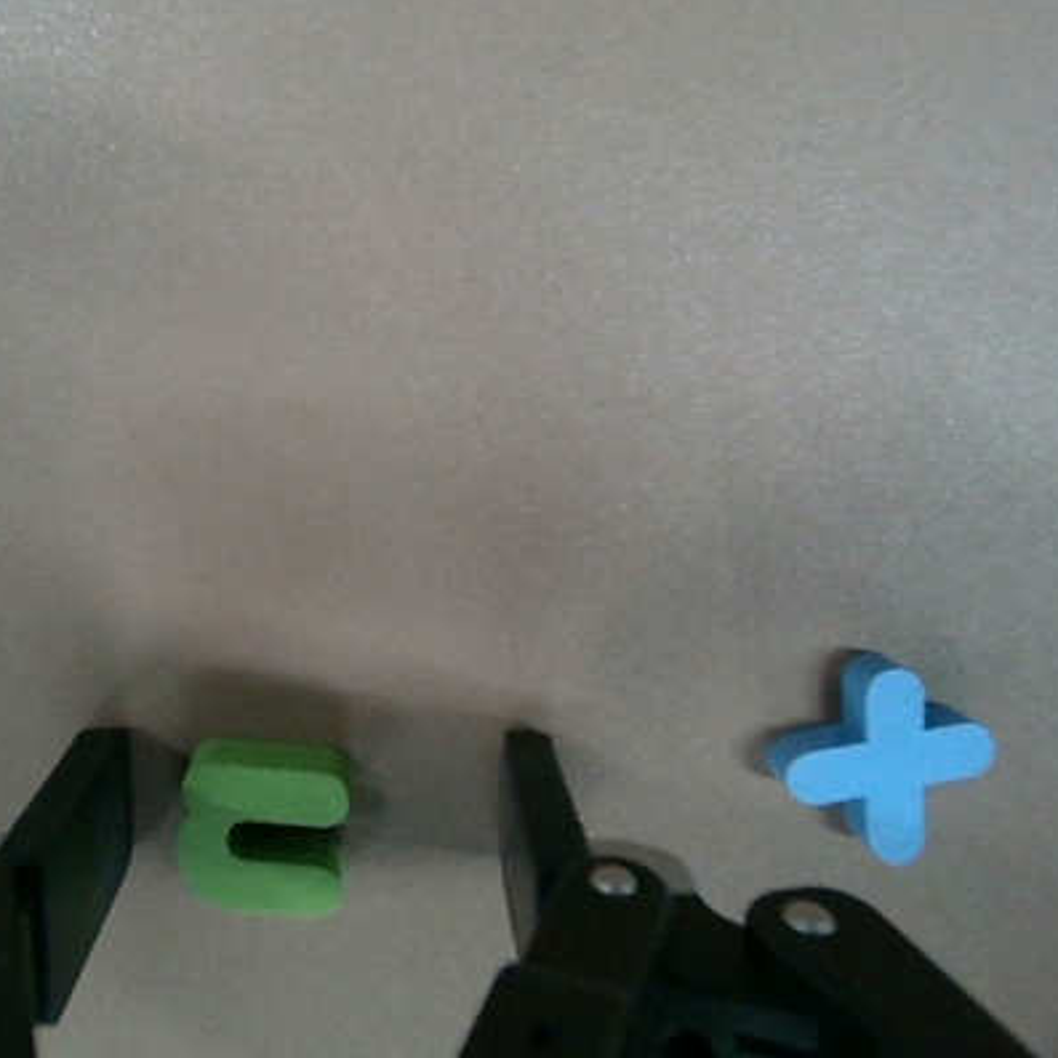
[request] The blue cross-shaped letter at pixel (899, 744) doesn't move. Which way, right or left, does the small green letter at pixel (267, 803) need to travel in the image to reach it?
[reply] Right.
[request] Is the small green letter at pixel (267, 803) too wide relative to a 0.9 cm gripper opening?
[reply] Yep.
